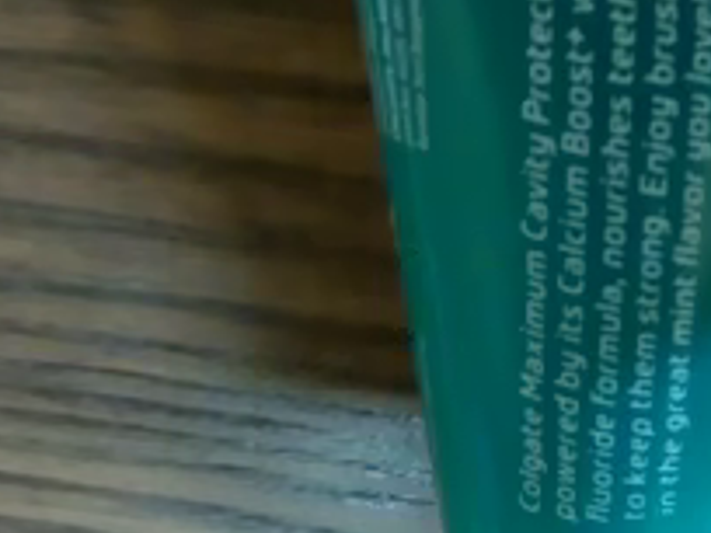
### What distance is the teal toothpaste tube @ (608, 207) from the camera at? A rough figure will do.
2 inches

### Give the depth of point (57, 1) relative to the camera. A rough figure will do.
3 inches

### What's the distance to point (169, 461) from the camera position? A rough figure will do.
4 inches

### What's the distance from my viewpoint to point (364, 510)? A rough figure will do.
4 inches

### Guess how far point (169, 339) is from the lens. A rough figure will do.
3 inches

### Taking point (622, 503) as the closer one, how much farther is point (36, 235)? A rough figure will do.
1 inch

